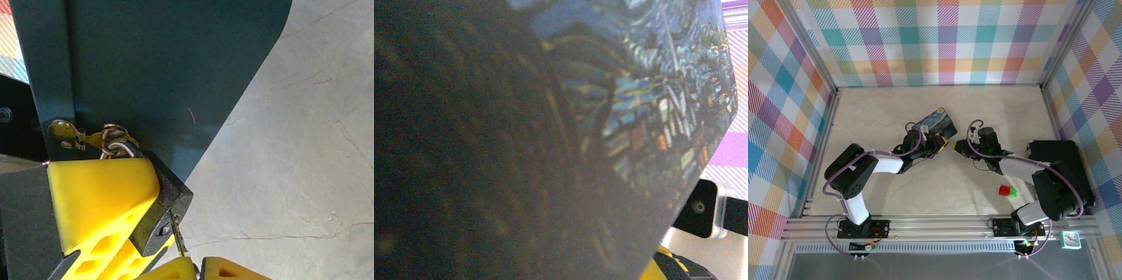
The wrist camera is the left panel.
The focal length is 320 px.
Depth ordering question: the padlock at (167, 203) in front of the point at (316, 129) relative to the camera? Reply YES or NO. YES
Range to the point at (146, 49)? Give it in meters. I'd estimate 0.098 meters.
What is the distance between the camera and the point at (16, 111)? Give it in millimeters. Close to 170 millimeters.
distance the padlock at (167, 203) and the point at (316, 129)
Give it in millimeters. About 101 millimeters, straight-line.
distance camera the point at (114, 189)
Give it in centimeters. Roughly 11.2 centimeters.
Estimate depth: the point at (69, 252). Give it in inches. Roughly 4.0 inches.
